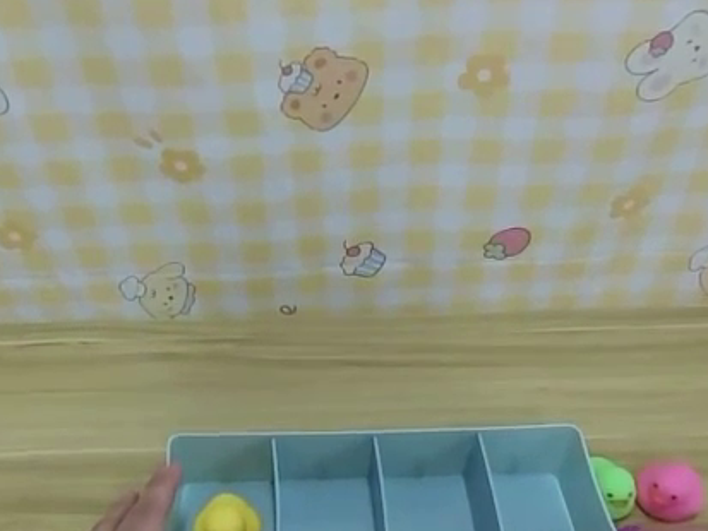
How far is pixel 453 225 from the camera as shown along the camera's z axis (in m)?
0.679

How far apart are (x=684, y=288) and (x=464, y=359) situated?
0.726 feet

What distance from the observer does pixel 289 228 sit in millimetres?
666

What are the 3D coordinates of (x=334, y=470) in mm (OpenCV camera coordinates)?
(-15, 169, 581)

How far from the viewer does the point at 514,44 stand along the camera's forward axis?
1.885ft

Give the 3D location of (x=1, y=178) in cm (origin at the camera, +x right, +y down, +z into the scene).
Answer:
(-27.1, -7.3, 60.7)

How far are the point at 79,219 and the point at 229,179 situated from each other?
0.131 m

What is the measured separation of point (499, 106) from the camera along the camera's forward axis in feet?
1.988

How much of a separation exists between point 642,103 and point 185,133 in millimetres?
336

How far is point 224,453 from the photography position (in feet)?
1.895

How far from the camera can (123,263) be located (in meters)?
0.678

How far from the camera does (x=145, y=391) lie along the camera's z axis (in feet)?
2.188

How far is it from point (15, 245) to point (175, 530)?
0.960 feet

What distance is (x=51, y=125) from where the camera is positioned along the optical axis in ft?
1.895

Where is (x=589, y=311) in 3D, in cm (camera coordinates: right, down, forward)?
(21.8, 4.9, 75.1)

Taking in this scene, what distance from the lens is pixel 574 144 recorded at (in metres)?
0.630
